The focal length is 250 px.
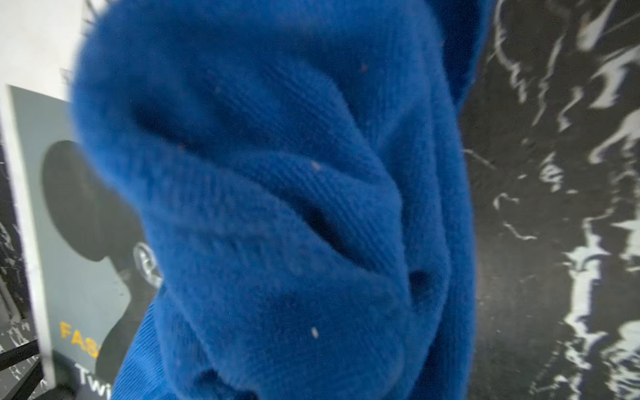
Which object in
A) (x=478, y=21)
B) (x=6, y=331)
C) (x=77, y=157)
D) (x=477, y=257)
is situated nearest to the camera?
(x=478, y=21)

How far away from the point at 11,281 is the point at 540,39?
38.8 cm

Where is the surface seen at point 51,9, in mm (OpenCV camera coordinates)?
(-142, -94, 124)

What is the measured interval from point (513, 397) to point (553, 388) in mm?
17

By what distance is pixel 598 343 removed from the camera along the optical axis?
0.394 ft

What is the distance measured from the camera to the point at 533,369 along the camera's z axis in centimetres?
12.9

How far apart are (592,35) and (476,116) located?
3.9 centimetres

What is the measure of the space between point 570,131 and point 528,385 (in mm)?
113

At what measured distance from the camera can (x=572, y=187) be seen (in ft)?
0.354

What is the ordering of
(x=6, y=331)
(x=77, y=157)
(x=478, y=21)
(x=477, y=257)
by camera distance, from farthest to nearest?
1. (x=6, y=331)
2. (x=77, y=157)
3. (x=477, y=257)
4. (x=478, y=21)

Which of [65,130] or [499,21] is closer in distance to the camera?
[499,21]

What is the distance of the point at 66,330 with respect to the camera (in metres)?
0.177

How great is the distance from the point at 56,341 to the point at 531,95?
325 mm

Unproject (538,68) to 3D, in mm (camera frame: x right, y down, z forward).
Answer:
(80, -45, 101)

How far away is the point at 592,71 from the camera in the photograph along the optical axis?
0.098 m

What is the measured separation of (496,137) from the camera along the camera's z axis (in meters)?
0.109

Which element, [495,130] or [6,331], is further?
[6,331]

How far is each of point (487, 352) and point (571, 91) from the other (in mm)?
113

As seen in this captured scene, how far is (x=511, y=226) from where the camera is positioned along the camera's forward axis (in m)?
0.116

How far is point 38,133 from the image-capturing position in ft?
0.482

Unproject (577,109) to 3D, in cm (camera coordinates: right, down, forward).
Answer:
(9.4, -3.1, 10.2)

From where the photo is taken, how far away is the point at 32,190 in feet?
0.524
